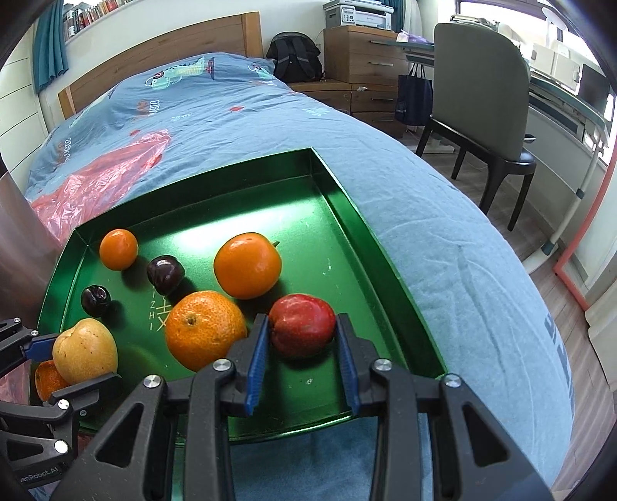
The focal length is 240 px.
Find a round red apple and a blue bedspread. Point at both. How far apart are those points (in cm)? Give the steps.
Round red apple: pixel (303, 320), depth ≈ 10.4 cm
Blue bedspread: pixel (223, 110), depth ≈ 52.5 cm
Gap across the image ≈ 47.7 cm
Depth gap = 52.5 - 10.4 = 42.1 cm
Distance = √(gap across the image² + depth gap²) = √(47.7² + 42.1²) = 63.6 cm
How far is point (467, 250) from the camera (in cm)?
15.2
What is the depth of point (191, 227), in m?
0.20
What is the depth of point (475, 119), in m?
0.54
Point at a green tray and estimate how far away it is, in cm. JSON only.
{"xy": [288, 197], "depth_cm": 21.4}
